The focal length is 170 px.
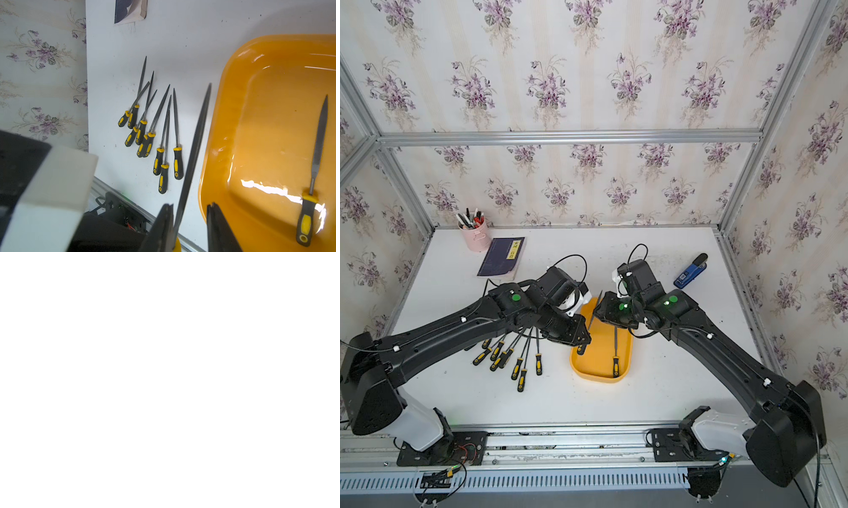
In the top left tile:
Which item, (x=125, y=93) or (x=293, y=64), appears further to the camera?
(x=125, y=93)

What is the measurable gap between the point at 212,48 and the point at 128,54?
0.255 metres

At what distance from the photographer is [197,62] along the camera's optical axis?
0.301 meters

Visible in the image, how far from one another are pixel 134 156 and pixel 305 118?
38.5 cm

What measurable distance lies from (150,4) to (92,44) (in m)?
0.302

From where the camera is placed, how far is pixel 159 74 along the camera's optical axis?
37.4 cm

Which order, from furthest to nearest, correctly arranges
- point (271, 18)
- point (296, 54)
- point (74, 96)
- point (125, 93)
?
point (74, 96) > point (125, 93) > point (271, 18) > point (296, 54)

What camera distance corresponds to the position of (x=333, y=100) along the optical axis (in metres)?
0.173

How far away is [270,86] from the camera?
0.217 meters

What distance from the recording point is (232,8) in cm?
24.8

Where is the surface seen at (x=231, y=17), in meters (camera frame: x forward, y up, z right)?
(0.250, 0.162, 0.102)

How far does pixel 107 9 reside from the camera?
1.662 ft

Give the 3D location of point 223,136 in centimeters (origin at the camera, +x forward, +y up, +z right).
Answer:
(24.4, -1.5, 8.5)

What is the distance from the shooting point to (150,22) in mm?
380

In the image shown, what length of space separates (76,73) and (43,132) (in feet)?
0.754

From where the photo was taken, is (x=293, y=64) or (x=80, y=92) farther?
(x=80, y=92)

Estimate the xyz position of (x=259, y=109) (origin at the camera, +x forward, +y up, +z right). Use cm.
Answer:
(23.0, 2.3, 13.5)

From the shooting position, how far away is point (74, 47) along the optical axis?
667 millimetres

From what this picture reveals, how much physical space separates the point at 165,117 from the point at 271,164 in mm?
222

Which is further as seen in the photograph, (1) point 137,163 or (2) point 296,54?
(1) point 137,163

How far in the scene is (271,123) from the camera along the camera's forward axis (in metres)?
0.220

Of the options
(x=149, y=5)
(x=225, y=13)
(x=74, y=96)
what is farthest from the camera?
(x=74, y=96)

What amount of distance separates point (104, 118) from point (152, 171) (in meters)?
0.253
